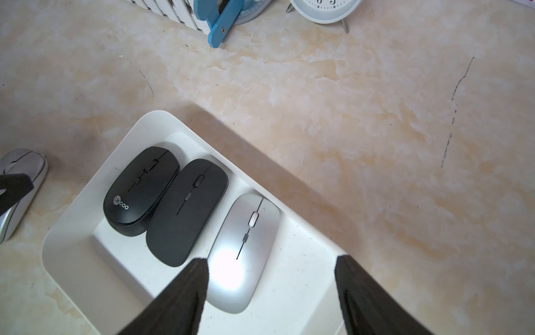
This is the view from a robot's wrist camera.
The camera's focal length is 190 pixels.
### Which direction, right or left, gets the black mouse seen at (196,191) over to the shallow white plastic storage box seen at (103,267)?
Left

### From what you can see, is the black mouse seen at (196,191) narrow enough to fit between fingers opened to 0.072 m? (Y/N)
Y

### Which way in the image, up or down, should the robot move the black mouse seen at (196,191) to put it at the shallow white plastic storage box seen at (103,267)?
Down

